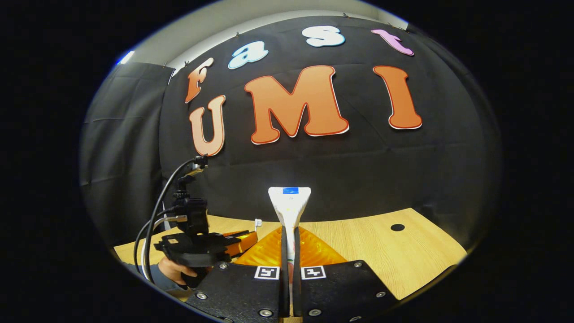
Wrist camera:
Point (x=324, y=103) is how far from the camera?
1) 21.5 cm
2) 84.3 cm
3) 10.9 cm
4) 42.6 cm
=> 4
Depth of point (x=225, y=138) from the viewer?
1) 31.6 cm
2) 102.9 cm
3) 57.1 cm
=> 3
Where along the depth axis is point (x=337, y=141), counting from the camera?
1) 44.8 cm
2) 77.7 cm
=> 1
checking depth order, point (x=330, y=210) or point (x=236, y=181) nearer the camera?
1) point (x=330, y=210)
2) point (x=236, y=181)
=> 1
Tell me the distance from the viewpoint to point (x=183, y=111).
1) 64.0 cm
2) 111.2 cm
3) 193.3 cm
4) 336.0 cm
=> 1
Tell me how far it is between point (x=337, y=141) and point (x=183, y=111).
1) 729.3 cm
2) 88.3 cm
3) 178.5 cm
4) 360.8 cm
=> 2
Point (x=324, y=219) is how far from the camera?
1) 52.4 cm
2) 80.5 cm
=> 1
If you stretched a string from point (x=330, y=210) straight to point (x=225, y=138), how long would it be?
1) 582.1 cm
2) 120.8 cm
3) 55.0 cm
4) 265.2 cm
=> 3
